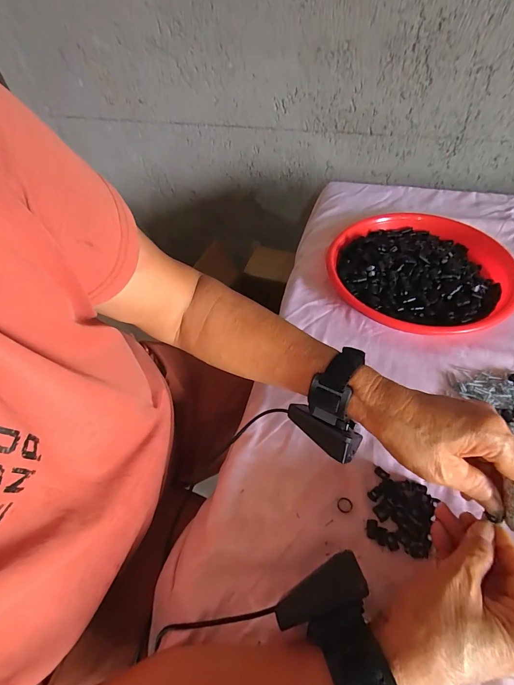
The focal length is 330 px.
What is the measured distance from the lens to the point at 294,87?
2.409 feet

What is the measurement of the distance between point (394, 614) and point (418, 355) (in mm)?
278

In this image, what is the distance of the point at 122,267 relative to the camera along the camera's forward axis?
26.1 centimetres

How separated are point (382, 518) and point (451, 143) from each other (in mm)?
810

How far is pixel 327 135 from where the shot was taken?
80.1 cm

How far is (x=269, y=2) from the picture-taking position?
2.082 feet

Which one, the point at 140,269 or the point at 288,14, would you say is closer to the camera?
the point at 140,269

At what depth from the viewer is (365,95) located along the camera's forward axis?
0.719 meters

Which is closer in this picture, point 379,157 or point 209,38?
point 209,38

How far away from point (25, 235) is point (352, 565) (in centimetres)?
32.0

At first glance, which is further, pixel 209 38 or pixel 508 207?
pixel 209 38

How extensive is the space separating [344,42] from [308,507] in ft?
2.692

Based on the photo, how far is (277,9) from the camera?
63.9 cm

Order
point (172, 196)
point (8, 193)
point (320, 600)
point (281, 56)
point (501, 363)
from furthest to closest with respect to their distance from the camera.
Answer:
point (172, 196) → point (281, 56) → point (501, 363) → point (320, 600) → point (8, 193)

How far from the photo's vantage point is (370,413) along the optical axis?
26.6 cm

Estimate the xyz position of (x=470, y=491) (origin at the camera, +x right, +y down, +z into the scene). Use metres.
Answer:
(0.162, 0.114, 0.254)

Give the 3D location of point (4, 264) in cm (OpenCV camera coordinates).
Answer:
(-14.5, -4.5, 19.2)

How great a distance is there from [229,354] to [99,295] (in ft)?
0.426

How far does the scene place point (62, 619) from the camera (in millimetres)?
232

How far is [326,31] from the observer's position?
2.118 ft

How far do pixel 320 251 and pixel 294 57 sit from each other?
0.461 meters

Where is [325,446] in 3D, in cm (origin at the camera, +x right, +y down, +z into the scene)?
(6.4, 9.8, 31.4)

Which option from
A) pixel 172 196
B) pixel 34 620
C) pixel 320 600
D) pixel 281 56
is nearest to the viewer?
pixel 34 620
